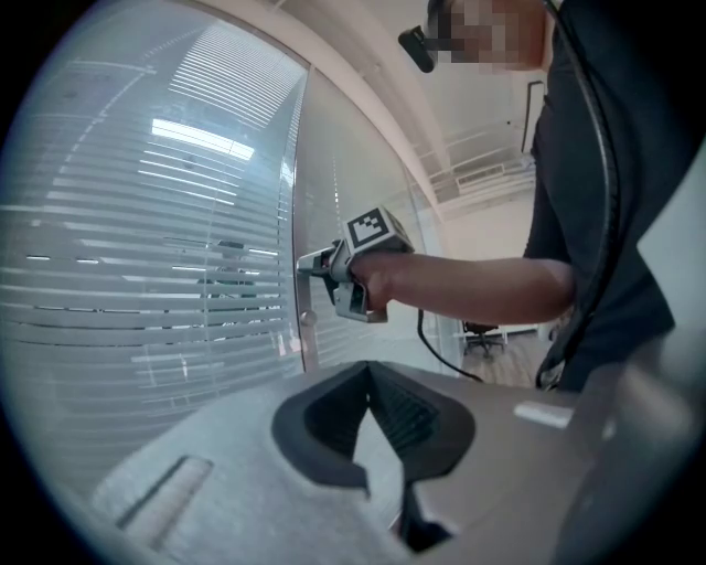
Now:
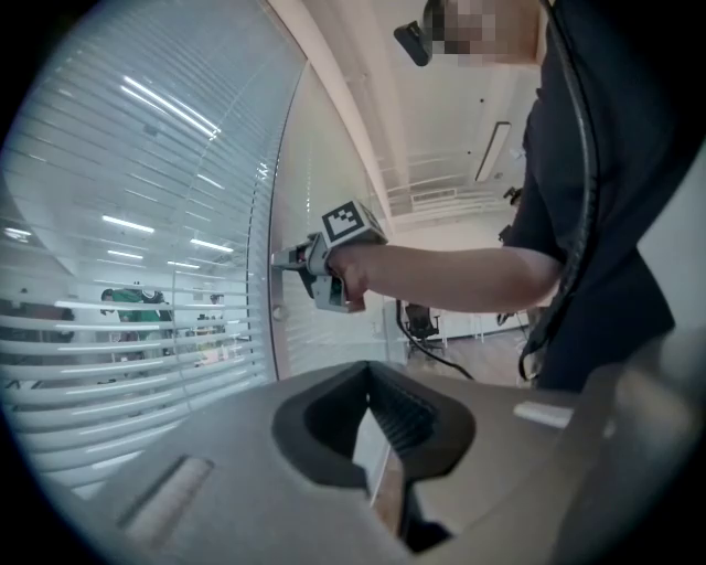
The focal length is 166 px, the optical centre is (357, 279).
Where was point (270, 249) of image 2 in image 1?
[295, 255]
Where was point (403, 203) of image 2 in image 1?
[448, 187]
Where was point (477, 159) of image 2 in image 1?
[518, 128]
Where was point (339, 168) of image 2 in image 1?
[368, 162]
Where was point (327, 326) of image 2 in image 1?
[364, 326]
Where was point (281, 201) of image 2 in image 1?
[305, 206]
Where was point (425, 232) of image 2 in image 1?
[476, 216]
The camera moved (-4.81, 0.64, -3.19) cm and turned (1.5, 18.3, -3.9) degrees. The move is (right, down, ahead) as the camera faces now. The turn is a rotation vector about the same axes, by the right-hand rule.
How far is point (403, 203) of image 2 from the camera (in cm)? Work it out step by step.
Same point in image 1: (448, 187)
Lens distortion: too large to triangulate
Depth by eye: about 323.4 cm
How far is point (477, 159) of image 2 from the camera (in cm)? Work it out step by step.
Same point in image 1: (518, 128)
Lens distortion: too large to triangulate
Depth by eye: about 209.4 cm
